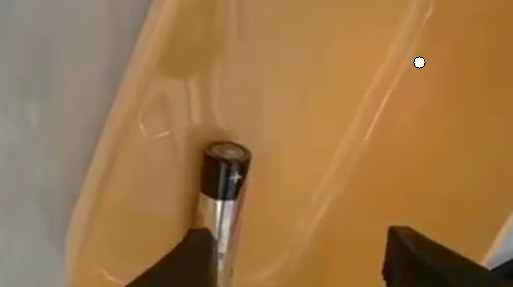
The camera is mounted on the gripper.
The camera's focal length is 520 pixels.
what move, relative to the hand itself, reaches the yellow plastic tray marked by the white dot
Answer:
right 4.3 centimetres, then up 2.9 centimetres, then forward 7.9 centimetres
